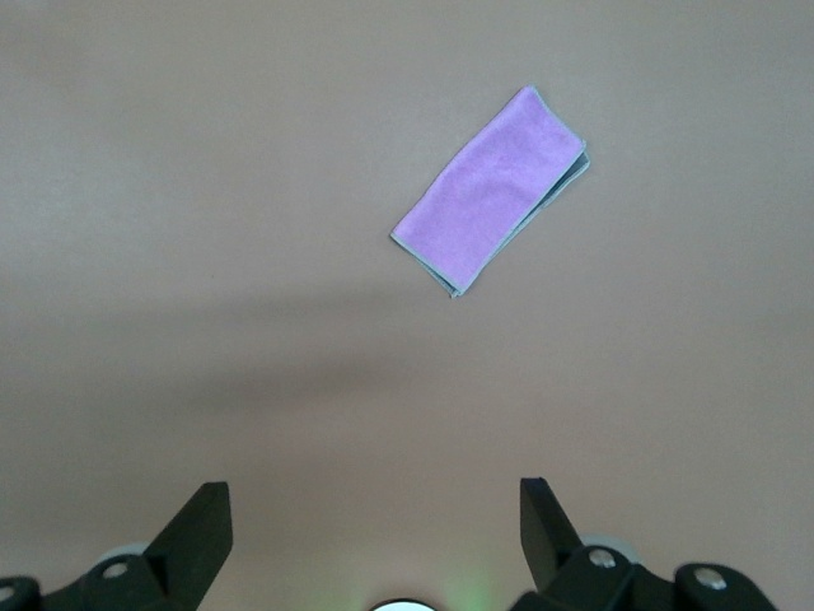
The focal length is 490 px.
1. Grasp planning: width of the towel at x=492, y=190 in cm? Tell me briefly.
Around 12.0 cm, I'd say.
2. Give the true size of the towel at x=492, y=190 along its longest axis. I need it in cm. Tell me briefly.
close to 23.7 cm
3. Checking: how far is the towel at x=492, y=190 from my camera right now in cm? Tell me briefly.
60.3 cm from the camera.
